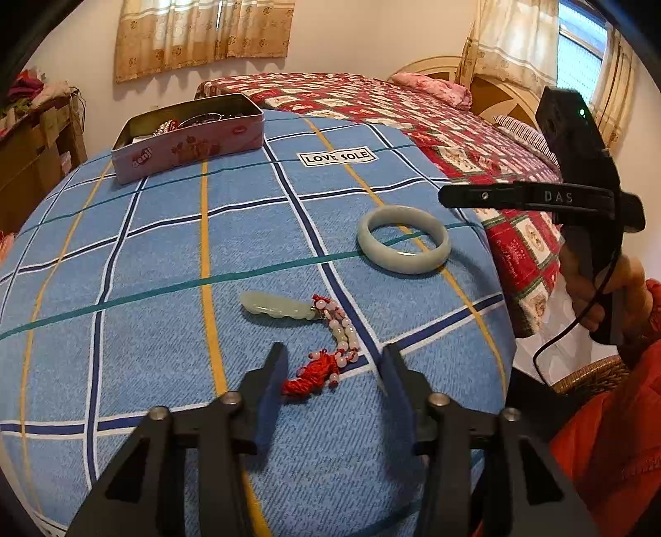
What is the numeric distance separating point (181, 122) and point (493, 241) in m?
0.52

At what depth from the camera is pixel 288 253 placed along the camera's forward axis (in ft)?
0.56

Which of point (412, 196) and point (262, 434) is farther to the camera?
point (412, 196)

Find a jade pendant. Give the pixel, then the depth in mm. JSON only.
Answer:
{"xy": [280, 307], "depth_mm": 137}

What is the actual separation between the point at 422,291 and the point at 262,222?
12.8cm

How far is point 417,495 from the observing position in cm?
7.7

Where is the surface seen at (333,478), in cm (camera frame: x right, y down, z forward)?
(0.0, 7.9, 8.2)

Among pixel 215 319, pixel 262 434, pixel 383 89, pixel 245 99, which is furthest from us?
pixel 383 89

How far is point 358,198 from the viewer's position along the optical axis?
231 millimetres

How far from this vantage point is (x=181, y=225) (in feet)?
0.57

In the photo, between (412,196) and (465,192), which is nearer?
(465,192)

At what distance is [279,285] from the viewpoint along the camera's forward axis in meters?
0.15

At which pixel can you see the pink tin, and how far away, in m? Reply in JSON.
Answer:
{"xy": [190, 141], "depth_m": 0.227}

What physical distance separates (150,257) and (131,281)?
0.02 metres

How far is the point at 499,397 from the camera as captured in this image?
0.389ft

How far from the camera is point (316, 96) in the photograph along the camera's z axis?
0.56m

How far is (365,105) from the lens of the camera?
550mm

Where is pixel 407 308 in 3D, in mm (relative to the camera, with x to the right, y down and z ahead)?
(45, 15, 150)

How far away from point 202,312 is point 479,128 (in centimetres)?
139.8
